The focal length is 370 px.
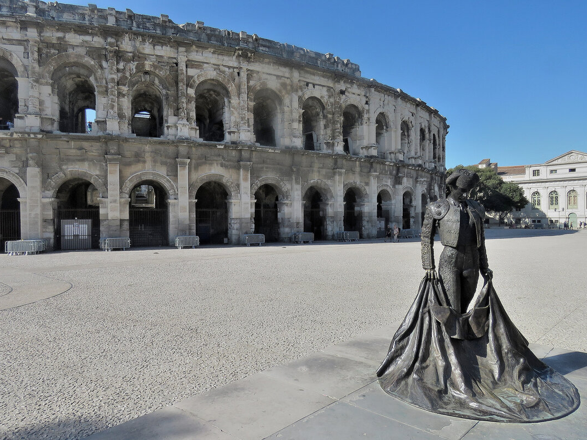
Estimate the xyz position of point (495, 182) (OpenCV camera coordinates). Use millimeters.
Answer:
(28959, -5421, 54309)

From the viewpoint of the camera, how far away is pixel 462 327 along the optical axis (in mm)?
3472

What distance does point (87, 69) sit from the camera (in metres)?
18.5

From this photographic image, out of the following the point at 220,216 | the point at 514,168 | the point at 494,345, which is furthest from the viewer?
the point at 514,168

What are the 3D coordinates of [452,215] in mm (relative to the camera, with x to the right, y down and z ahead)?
(1551, -41, 3683)

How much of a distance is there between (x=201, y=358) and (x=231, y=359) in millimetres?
369

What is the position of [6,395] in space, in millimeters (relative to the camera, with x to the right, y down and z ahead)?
(-2746, 1677, 3500)

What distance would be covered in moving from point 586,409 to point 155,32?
22270 millimetres

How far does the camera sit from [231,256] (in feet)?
50.4

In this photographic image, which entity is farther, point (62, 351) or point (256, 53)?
point (256, 53)

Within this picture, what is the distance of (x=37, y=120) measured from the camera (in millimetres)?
17220

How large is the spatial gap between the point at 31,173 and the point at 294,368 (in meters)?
18.3

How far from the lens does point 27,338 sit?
16.6ft

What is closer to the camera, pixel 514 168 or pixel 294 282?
pixel 294 282

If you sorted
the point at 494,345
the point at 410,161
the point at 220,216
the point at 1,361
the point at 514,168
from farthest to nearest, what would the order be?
the point at 514,168 > the point at 410,161 > the point at 220,216 > the point at 1,361 > the point at 494,345

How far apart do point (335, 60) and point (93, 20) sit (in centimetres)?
1462

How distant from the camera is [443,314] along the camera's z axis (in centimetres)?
346

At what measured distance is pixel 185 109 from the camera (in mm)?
19714

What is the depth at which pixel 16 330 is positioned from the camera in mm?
5418

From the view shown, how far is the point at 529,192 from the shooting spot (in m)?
66.2

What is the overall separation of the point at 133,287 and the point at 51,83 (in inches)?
580

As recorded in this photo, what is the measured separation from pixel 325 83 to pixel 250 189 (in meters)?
9.06

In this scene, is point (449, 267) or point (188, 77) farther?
point (188, 77)
